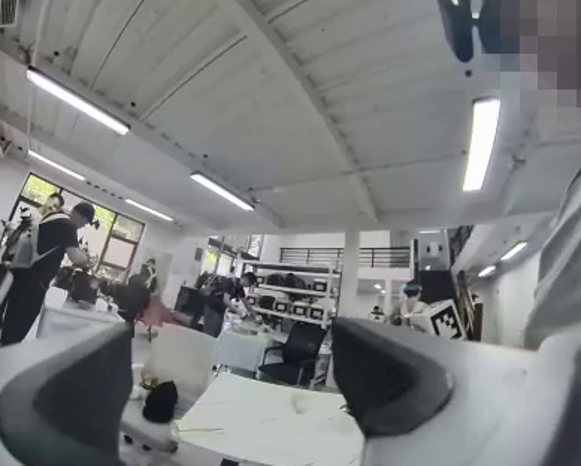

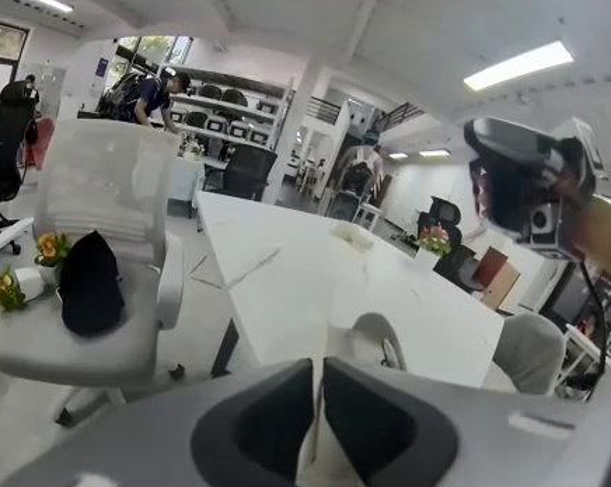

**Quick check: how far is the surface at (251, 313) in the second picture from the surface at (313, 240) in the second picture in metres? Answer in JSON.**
{"estimate_m": 0.33}

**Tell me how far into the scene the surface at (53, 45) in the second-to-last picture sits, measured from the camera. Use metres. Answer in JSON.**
{"estimate_m": 0.93}

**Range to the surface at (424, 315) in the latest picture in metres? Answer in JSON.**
{"estimate_m": 0.33}

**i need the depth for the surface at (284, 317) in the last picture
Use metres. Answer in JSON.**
{"estimate_m": 0.22}

